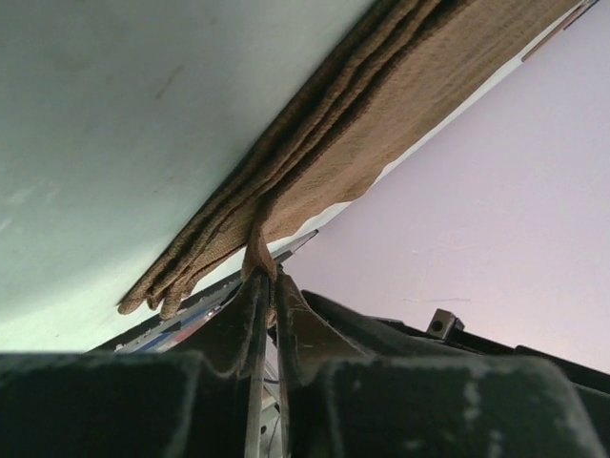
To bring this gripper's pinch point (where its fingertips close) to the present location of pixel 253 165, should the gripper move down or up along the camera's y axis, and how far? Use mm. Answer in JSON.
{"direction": "up", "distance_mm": 34}

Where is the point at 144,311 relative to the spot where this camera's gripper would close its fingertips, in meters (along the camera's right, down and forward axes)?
(-0.069, 0.023, 0.052)

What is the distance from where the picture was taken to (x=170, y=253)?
0.13 metres

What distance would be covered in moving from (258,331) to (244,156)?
42mm

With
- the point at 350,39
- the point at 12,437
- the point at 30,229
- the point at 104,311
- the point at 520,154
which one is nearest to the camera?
the point at 12,437

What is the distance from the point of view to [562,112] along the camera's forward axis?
78.4 centimetres

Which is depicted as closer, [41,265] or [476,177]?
[41,265]

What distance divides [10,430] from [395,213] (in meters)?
0.87

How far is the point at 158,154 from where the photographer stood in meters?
0.07

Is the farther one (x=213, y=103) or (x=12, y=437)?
(x=213, y=103)

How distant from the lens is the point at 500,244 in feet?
2.71

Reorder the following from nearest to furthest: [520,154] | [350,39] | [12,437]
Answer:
[12,437] < [350,39] < [520,154]

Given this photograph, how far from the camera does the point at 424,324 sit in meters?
0.87

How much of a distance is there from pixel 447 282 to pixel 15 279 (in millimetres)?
864

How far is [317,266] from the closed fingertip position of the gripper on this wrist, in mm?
775

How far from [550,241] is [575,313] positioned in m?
0.14

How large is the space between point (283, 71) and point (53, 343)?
11.6 cm

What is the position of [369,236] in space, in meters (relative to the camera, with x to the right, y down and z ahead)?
(0.135, 0.015, 0.886)

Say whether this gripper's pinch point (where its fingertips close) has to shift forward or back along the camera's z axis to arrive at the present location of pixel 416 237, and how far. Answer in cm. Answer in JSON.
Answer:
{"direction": "forward", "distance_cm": 71.4}

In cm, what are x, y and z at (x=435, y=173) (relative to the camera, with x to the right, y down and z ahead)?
(25.9, -11.2, 84.3)

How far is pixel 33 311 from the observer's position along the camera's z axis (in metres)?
0.09

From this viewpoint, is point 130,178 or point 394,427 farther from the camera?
point 130,178

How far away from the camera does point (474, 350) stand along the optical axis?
202 millimetres

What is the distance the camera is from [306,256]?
924 millimetres

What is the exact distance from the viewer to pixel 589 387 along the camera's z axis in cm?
15.6

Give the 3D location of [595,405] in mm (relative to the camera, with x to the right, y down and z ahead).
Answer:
(99, 60, 146)

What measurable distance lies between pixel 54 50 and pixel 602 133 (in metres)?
0.94
